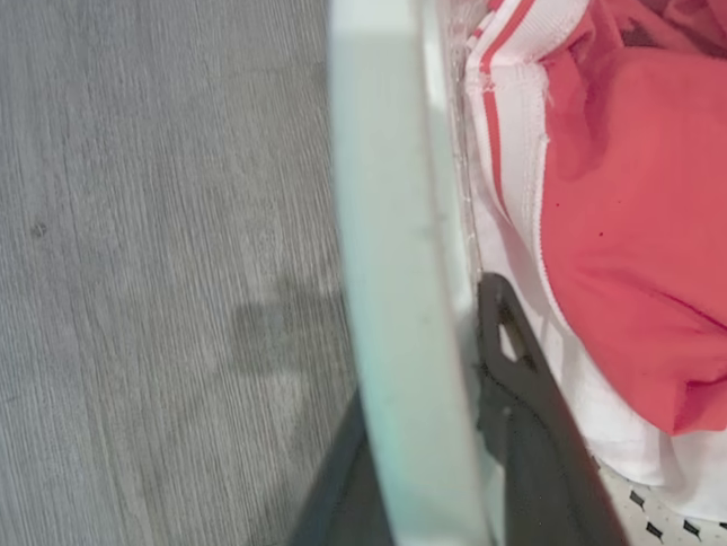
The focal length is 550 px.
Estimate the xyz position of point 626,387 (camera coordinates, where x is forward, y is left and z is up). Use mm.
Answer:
(154, -77, -34)

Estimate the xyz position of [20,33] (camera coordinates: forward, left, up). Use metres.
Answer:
(0.401, 0.229, 0.162)

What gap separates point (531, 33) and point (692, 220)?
70mm

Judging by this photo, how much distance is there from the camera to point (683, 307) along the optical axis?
0.486ft

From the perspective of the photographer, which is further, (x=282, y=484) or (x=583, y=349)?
(x=282, y=484)

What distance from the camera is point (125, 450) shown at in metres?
0.40

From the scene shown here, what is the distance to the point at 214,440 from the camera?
1.301 feet

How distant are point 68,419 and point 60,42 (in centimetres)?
25.0

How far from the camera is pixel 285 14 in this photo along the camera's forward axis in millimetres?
381

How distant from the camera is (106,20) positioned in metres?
0.39

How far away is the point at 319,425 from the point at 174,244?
154mm

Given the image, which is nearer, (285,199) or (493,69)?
(493,69)

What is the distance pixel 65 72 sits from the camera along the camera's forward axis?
0.40m

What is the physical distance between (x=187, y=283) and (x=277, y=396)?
0.10m

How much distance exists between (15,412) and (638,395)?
1.319 feet

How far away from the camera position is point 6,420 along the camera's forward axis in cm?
41.3

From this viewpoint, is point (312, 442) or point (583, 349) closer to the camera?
point (583, 349)

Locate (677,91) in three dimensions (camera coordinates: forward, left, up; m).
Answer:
(0.137, -0.087, 0.050)

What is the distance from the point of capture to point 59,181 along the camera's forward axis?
401 millimetres

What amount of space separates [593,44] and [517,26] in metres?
0.03

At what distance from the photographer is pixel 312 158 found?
0.38 metres
